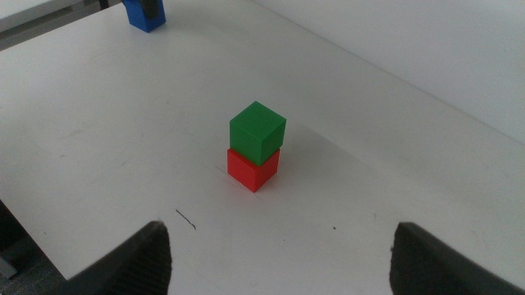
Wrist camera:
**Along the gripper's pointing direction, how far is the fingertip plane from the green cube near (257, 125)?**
31.2 cm.

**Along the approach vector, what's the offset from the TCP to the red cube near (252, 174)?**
33.1 cm.

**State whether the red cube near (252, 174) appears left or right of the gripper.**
Left.

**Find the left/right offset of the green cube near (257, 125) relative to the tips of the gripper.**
Left 1.2 cm.

